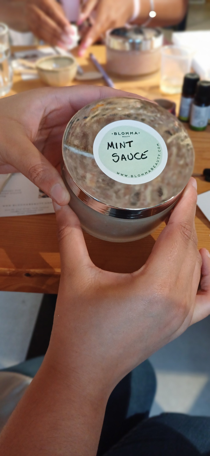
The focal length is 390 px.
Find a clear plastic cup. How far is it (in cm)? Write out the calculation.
Position in the image: (174, 68)
Opposite edges: (168, 93), (179, 46)
Span in pixels = √((179 − 168)² + (93 − 46)²) = 48 px
True span ≈ 7.6 cm
Depth = focal length × true span ÷ span in pixels = 390 × 7.6 ÷ 48 = 61.8 cm
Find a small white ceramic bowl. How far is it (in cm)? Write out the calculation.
Position in the image: (57, 70)
Opposite edges: (36, 69), (76, 70)
Span in pixels = √((76 − 36)² + (70 − 69)²) = 40 px
True span ≈ 6.3 cm
Depth = focal length × true span ÷ span in pixels = 390 × 6.3 ÷ 40 = 61.4 cm
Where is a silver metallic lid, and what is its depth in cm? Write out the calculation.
Position in the image: (134, 38)
Opposite edges: (106, 39), (162, 38)
Span in pixels = √((162 − 106)² + (39 − 38)²) = 56 px
True span ≈ 8.9 cm
Depth = focal length × true span ÷ span in pixels = 390 × 8.9 ÷ 56 = 62.0 cm
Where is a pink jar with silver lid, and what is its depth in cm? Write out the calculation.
Position in the image: (134, 50)
Opposite edges: (106, 56), (161, 44)
Span in pixels = √((161 − 106)² + (56 − 44)²) = 56 px
True span ≈ 9.0 cm
Depth = focal length × true span ÷ span in pixels = 390 × 9.0 ÷ 56 = 62.7 cm
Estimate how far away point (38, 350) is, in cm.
63.4
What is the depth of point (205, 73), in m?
0.614
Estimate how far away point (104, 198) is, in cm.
34.2
